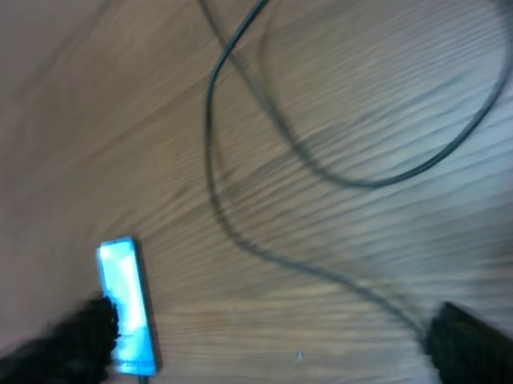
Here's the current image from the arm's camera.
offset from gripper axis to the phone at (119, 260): 0.197 meters left / 0.176 meters down
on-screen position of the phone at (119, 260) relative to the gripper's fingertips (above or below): above
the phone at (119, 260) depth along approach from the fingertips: 0.265 meters
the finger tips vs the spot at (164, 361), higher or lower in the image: higher
